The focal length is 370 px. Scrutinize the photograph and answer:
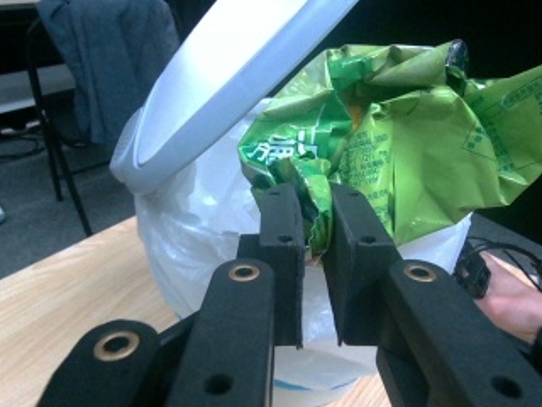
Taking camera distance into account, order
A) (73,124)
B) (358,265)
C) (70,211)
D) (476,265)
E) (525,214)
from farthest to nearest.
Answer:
(70,211), (525,214), (73,124), (476,265), (358,265)

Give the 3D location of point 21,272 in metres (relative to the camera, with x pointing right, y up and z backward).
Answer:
(-0.317, -0.087, -0.468)

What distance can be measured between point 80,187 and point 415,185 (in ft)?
5.648

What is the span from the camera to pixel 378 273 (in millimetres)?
78

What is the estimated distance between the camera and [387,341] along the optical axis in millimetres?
77

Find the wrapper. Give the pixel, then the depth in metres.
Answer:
(415,134), 0.124 metres

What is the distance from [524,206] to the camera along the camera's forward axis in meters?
1.268

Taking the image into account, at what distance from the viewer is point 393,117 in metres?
0.121

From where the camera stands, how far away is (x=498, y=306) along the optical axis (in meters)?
0.369

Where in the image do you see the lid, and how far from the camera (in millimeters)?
(231,77), 144 millimeters

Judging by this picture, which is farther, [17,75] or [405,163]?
[17,75]

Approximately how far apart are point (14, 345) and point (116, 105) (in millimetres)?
727

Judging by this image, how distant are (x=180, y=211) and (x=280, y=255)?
0.137 meters

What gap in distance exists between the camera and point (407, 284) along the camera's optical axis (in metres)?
0.069

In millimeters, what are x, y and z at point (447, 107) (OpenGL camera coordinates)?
(57, 31, -117)

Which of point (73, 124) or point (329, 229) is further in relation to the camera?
point (73, 124)

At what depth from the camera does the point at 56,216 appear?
4.806 ft

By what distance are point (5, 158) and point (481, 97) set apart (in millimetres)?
2107

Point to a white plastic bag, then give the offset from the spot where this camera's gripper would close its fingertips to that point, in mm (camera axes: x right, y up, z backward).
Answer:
(197, 255), offset (-50, -20, -84)

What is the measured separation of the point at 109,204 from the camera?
153.3cm
